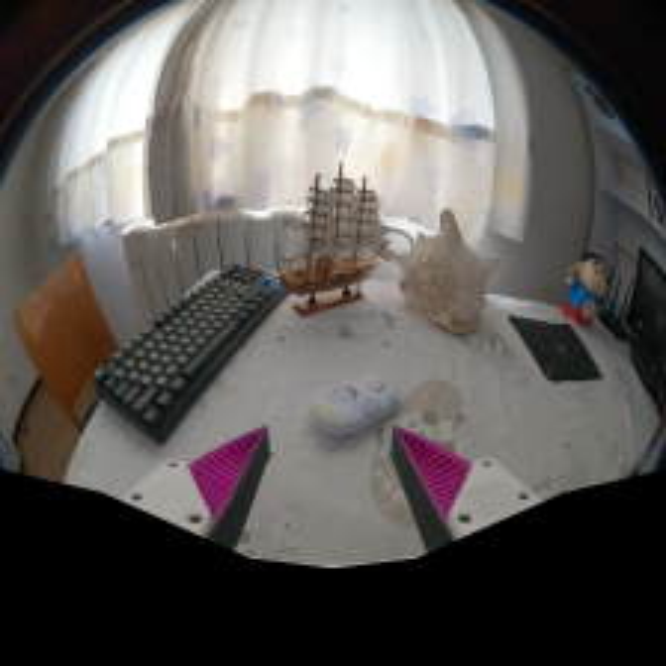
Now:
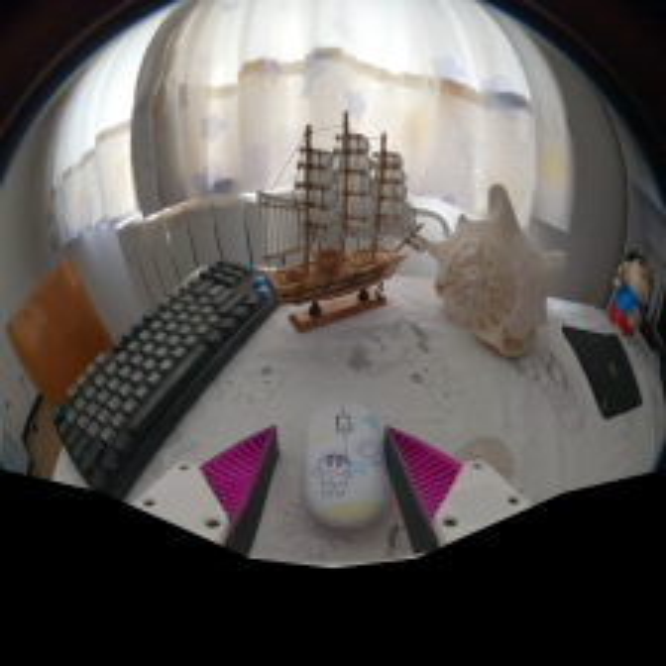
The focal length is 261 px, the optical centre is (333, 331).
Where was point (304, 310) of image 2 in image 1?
[304, 301]
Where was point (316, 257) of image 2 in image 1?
[316, 262]
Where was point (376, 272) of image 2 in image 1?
[356, 273]
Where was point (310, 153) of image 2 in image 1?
[317, 192]
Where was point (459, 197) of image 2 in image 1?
[423, 217]
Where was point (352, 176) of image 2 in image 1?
[342, 207]
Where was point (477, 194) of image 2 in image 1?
[438, 215]
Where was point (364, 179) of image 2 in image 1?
[350, 209]
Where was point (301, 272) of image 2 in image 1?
[305, 272]
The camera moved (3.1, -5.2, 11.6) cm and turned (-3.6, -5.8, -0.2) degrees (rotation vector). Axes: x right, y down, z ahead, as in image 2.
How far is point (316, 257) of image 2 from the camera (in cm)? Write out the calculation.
In image 1: (316, 262)
Lens distortion: small
Without the rotation = (316, 262) rotated by (3.6, 5.8, 0.2) degrees = (343, 244)
Shift in x = 343 - 316 = 27 px
Pixels from centre = 343 - 333 = 10 px
Depth = (focal length * move right - pixels from centre * move ahead) / shift = (261 * 3.1 - 10 * 11.6) / 27 = (809.1 - 116) / 27 = 693.1 / 27 = 25.7 cm
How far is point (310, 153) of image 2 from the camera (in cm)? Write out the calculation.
In image 1: (317, 192)
Lens distortion: too large to triangulate
Depth: about 18.5 cm
